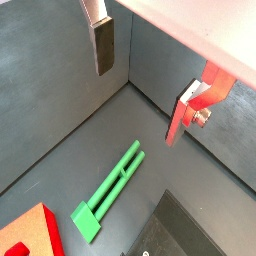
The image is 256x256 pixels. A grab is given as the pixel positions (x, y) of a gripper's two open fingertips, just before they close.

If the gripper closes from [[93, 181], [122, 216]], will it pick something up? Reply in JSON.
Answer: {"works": true}

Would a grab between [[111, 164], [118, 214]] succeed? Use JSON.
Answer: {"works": true}

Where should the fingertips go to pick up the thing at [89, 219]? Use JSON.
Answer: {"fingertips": [[105, 177], [123, 199]]}

